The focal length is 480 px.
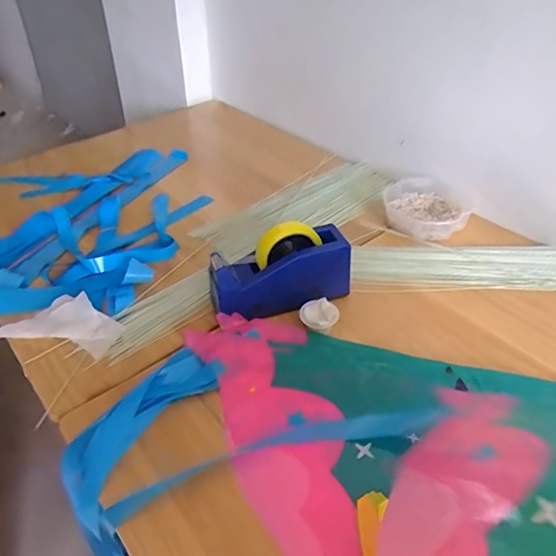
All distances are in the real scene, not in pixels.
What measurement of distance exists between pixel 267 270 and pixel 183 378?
0.603 feet

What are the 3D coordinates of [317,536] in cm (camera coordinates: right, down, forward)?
(3.9, 25.3, 47.7)

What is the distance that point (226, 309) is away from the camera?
684 millimetres

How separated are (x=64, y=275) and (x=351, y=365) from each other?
503mm

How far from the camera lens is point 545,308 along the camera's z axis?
0.731 m

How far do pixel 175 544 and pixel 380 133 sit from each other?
1800mm

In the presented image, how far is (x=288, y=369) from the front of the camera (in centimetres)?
61.8

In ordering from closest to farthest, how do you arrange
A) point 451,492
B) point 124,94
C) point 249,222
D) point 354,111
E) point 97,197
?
point 451,492
point 249,222
point 97,197
point 124,94
point 354,111

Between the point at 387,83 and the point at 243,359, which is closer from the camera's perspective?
the point at 243,359

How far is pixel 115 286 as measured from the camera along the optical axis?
2.467 ft

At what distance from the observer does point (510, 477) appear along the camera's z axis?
36.7 centimetres

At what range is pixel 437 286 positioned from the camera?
2.494 ft

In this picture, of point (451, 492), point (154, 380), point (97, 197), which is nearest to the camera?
point (451, 492)

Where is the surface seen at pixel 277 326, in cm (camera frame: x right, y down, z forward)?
(0.0, 6.7, 67.3)

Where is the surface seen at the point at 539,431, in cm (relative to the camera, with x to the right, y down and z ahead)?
(21.2, 12.5, 39.4)

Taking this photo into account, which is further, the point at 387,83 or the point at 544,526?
the point at 387,83

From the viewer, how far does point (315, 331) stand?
671mm

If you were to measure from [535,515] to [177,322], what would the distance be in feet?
1.715

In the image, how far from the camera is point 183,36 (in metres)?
1.334

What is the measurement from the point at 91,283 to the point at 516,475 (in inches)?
26.08

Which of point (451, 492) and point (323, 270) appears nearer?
point (451, 492)

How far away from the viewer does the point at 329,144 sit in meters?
1.873

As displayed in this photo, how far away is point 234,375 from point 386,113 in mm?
1575
